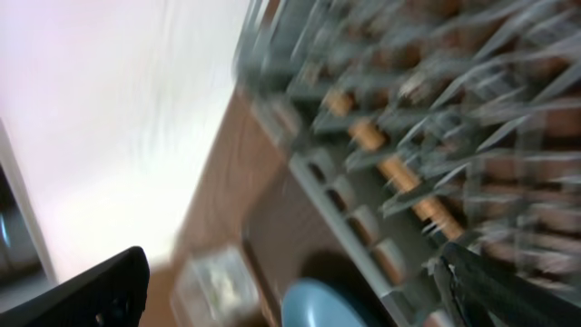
(1) Please tell me the depth of the spot at pixel (252,290) as seen from the camera. Reply in plain English.
Solution: The camera sees the spot at pixel (252,290) at a depth of 65.6 cm.
(2) Looking at this photo, what's the depth of the spot at pixel (437,131)? Reply in plain English.
Solution: The image puts the spot at pixel (437,131) at a depth of 27.8 cm.
(3) How far away does the spot at pixel (511,148) sit from the point where this was shot? Reply in plain English.
Solution: Measured from the camera, the spot at pixel (511,148) is 23.6 cm away.
(4) Checking: how far is the spot at pixel (487,231) from my camera right now? Reply in plain English.
Solution: From where the picture was taken, the spot at pixel (487,231) is about 26.0 cm away.
(5) Compute the depth of the spot at pixel (248,302) in camera coordinates. Reply in plain English.
Solution: Looking through the camera, the spot at pixel (248,302) is about 68.5 cm away.
(6) What is the depth value of the spot at pixel (438,215)? Reply in plain English.
Solution: The spot at pixel (438,215) lies at roughly 28.2 cm from the camera.
(7) Would the spot at pixel (329,94) be more than 81 cm from the camera in this shot?
Solution: Nope
